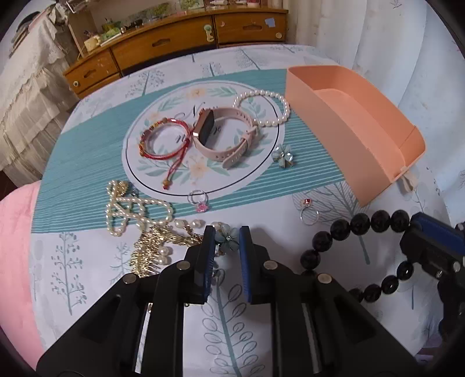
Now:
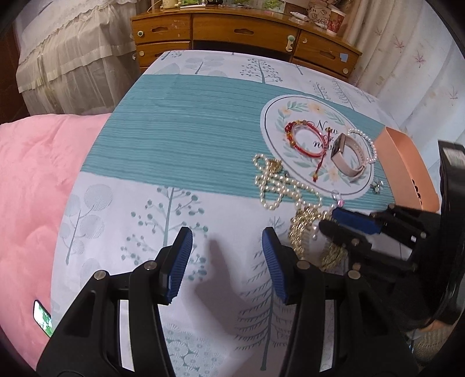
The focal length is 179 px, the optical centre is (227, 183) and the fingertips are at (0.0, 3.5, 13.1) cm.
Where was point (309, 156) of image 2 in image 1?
[164, 159]
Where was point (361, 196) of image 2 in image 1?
[251, 182]
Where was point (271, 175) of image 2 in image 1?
[117, 199]
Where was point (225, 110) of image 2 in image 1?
[100, 146]
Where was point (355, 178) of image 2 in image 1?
[232, 160]
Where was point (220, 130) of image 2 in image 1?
[93, 168]
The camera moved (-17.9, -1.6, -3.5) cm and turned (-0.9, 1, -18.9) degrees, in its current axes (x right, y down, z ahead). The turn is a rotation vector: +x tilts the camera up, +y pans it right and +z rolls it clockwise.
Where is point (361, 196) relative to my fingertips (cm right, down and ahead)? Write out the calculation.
Match in image 1: (251, 182)
Lens distortion: too large to triangulate
Estimated depth ≈ 21.0 cm
Right of the camera ≈ 19.9 cm
Down from the camera ≈ 2.0 cm
From the fingertips = (right, down, depth) − fingertips = (19.9, 2.0, 21.0) − (0.0, 3.5, 13.1) = (19.9, -1.5, 7.9) cm
Between the fingers? no
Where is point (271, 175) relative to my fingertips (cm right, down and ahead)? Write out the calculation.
Match in image 1: (117, 199)
Lens distortion: too large to triangulate
Estimated depth ≈ 21.1 cm
Right of the camera = (x − centre x) × depth ÷ focal length = (271 − 227) × 21.1 ÷ 179 = 5.2 cm
Down from the camera = (y − centre y) × depth ÷ focal length = (175 − 183) × 21.1 ÷ 179 = -0.9 cm
From the fingertips = (right, down, depth) − fingertips = (5.2, -0.9, 21.1) − (0.0, 3.5, 13.1) = (5.2, -4.4, 8.0) cm
Between the fingers? no
